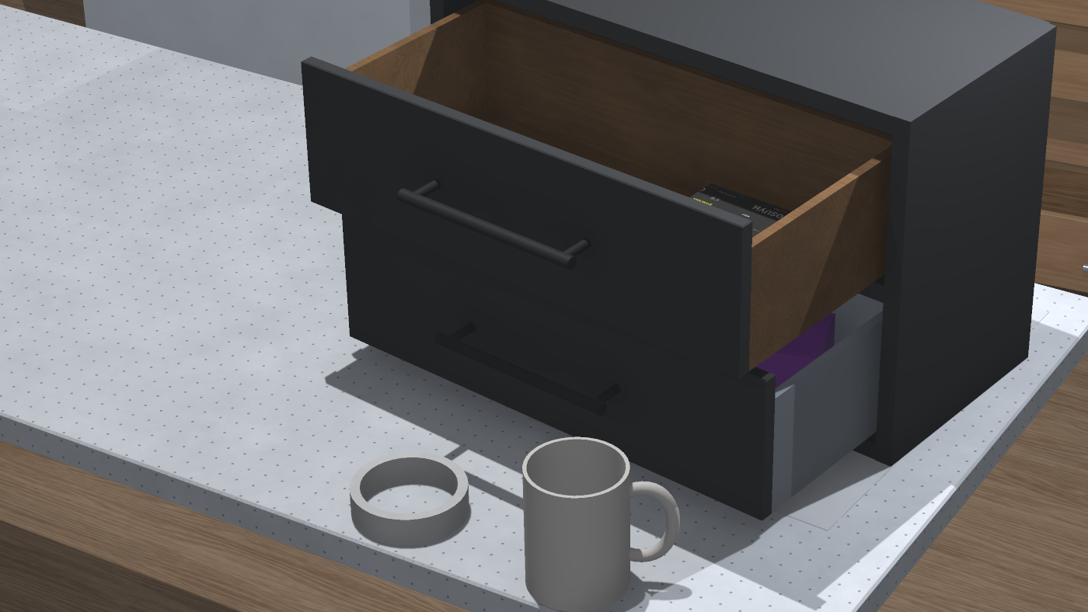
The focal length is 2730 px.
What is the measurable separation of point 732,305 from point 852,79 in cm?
22.9

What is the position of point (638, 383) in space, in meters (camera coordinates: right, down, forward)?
(0.073, 0.059, 2.098)

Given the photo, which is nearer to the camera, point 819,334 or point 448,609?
point 819,334

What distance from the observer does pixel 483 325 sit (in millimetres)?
2190

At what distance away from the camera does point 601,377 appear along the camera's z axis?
6.966 feet

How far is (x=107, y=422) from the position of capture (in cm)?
223.5

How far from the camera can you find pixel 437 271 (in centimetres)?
220.0

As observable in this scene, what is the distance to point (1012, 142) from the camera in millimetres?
2141

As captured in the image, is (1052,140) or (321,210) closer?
(321,210)

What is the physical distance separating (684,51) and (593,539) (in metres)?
0.40

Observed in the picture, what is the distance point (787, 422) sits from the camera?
205.6cm

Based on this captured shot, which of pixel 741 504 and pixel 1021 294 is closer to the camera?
pixel 741 504

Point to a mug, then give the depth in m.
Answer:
[584,523], 1.967 m

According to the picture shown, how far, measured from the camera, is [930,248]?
2092mm

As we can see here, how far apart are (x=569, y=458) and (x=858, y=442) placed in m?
0.26

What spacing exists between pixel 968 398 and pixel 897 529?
0.19m

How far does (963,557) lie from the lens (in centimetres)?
348.7

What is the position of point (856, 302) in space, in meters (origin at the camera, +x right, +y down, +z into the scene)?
(0.253, -0.003, 2.204)
